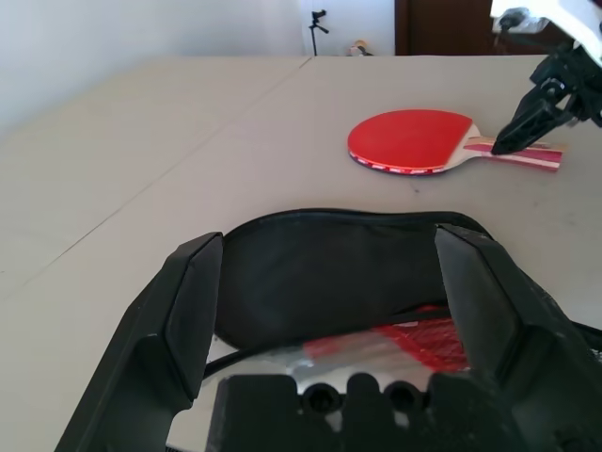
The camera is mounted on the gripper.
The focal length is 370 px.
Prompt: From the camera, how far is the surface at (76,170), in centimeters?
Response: 56.2 centimeters

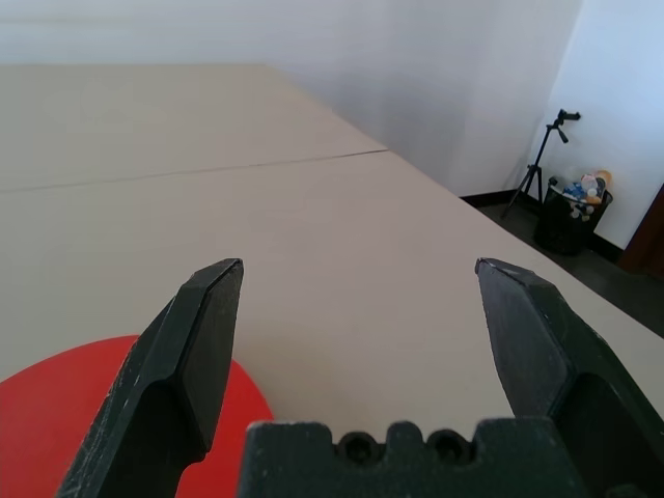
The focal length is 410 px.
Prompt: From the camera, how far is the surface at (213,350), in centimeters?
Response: 9.6 centimeters

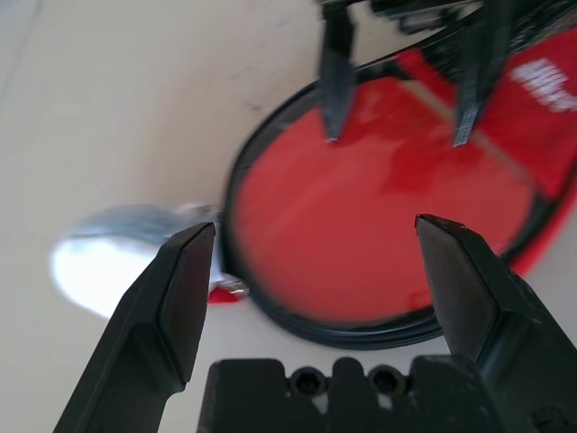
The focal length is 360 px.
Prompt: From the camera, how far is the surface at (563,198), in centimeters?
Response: 17.9 centimeters

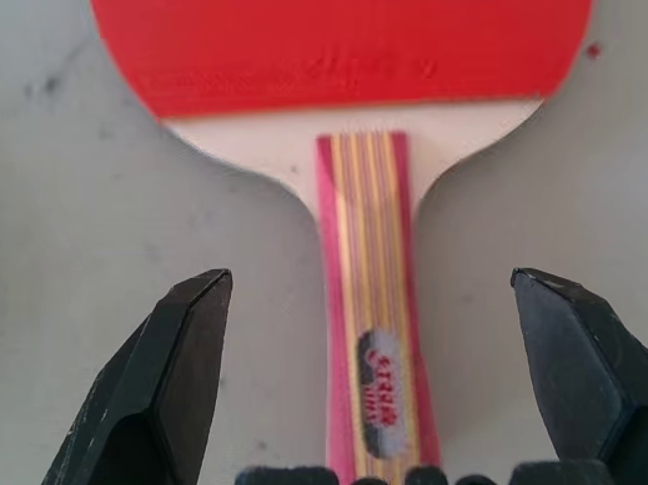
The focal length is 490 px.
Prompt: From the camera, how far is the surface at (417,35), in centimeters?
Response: 12.3 centimeters

